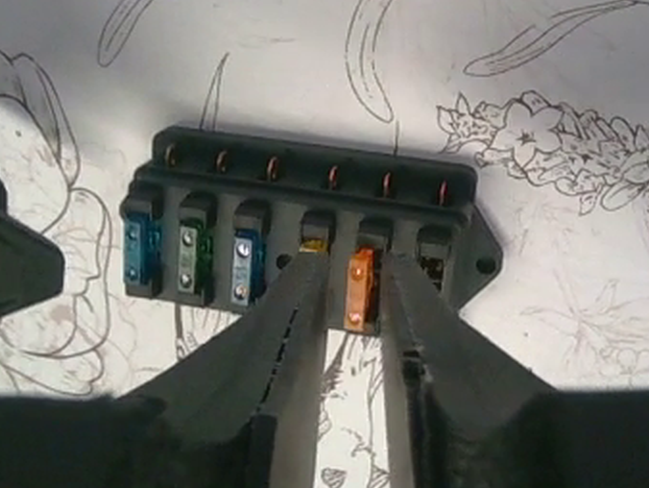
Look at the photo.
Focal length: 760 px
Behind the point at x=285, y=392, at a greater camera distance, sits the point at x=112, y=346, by 7.0 inches.
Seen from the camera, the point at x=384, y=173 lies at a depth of 8.2 inches.
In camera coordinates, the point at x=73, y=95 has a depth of 9.1 inches.
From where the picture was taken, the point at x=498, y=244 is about 8.5 inches away.
